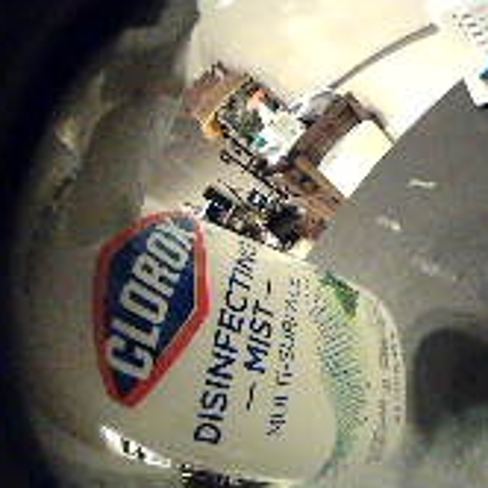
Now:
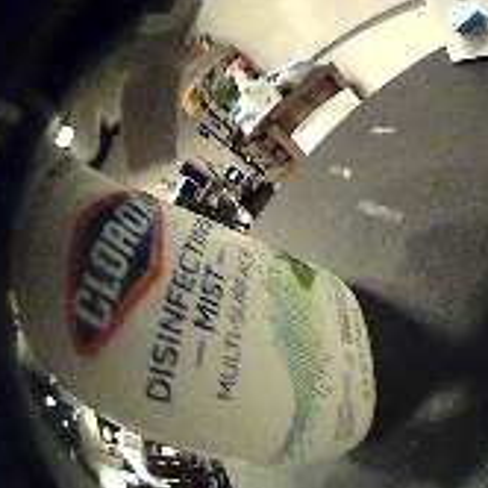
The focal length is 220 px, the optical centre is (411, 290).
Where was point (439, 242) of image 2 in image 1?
[482, 287]
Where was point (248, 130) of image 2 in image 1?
[273, 160]
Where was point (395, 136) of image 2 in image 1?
[432, 190]
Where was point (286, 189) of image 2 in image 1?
[330, 228]
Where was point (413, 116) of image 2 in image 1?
[443, 161]
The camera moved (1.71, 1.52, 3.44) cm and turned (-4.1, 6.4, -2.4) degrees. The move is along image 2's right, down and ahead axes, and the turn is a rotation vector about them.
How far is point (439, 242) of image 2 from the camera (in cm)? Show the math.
In image 1: (482, 287)
Lens distortion: small
Without the rotation = (482, 287) rotated by (4.1, -6.4, 2.4) degrees = (456, 274)
Disparity in y = 274 − 242 = 32 px
Pixels from centre = 274 − 290 = -16 px
Depth = (focal length × move down − pixels from centre × move ahead) ÷ disparity = (220 × 1.52 − (-16) × 3.44) ÷ 32 = (334.4 − (-55.04)) ÷ 32 = 389.44 ÷ 32 = 12.2 cm
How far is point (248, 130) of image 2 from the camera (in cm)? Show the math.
In image 1: (273, 160)
Lens distortion: too large to triangulate
Depth ≈ 68.4 cm
